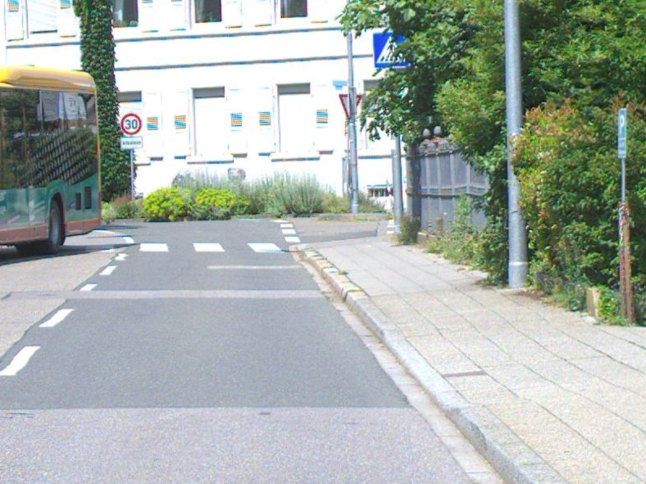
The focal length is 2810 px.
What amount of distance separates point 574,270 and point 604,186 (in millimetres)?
3518

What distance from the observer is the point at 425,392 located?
61.1 feet

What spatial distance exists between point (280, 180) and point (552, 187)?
1844 inches

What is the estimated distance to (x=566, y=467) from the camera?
13.2m

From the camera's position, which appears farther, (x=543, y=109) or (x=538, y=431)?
(x=543, y=109)

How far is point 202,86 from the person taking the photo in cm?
7898

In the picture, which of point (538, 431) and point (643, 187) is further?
point (643, 187)

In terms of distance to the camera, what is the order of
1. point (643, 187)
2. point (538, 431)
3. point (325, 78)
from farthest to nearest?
point (325, 78)
point (643, 187)
point (538, 431)

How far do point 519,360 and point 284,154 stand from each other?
189 ft

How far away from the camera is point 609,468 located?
42.5ft

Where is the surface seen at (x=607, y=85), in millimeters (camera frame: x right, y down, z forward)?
(2451, -1341, 24307)

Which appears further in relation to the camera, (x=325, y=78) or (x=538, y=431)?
(x=325, y=78)

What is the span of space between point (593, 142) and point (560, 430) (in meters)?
11.3

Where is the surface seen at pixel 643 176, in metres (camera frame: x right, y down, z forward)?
(2.68, -0.54, 23.46)

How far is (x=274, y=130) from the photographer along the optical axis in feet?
257

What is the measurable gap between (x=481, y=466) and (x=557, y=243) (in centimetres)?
1395

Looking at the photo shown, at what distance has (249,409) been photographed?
1749 centimetres

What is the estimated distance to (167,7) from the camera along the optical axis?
79326 millimetres

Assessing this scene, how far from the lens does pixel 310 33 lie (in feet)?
255

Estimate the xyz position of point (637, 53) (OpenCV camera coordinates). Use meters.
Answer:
(3.07, -1.84, 27.56)

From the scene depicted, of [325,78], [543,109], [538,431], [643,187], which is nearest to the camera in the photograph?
[538,431]

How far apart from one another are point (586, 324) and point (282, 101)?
5500 cm

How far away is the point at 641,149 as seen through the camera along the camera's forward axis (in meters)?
23.6
